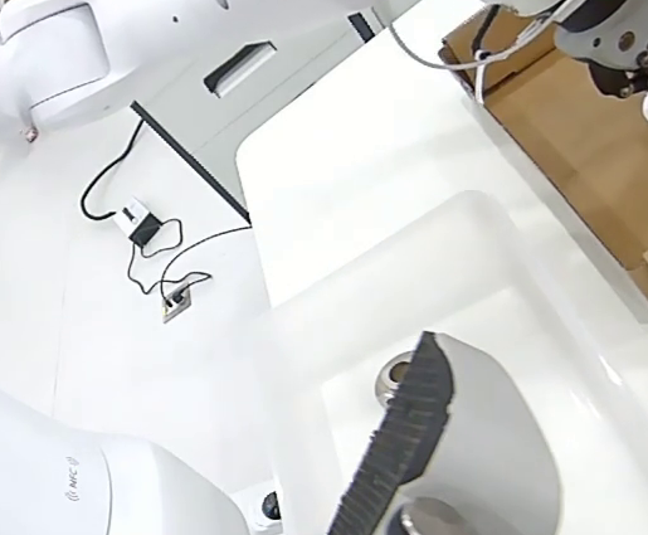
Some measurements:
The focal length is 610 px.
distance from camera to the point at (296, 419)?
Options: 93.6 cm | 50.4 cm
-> 50.4 cm
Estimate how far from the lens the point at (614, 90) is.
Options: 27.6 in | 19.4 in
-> 19.4 in
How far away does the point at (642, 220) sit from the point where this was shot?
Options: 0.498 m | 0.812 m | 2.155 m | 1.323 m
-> 0.498 m
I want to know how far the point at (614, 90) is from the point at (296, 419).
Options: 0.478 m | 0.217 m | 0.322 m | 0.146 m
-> 0.322 m
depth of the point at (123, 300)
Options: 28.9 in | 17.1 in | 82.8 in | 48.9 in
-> 82.8 in
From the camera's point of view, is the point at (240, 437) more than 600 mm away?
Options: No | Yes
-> Yes
